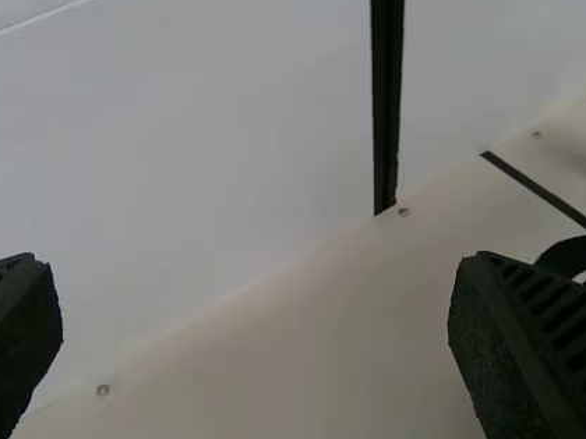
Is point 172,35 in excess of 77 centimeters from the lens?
nope
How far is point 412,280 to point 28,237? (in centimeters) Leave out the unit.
43
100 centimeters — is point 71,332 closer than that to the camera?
yep
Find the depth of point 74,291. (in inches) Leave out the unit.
21
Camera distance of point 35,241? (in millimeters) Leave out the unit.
475
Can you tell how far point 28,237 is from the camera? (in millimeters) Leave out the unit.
468
